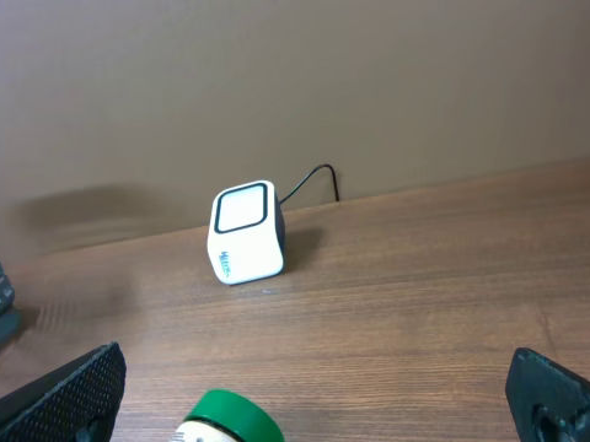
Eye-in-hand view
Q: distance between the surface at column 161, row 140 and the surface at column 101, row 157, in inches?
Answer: About 4.9in
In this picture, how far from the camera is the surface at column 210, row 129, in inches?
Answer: About 24.8in
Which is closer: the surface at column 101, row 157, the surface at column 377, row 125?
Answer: The surface at column 377, row 125
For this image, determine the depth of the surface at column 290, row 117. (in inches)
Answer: About 23.3in
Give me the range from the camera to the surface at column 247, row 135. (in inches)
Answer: About 24.4in
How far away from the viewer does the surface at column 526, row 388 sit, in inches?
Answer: About 3.3in
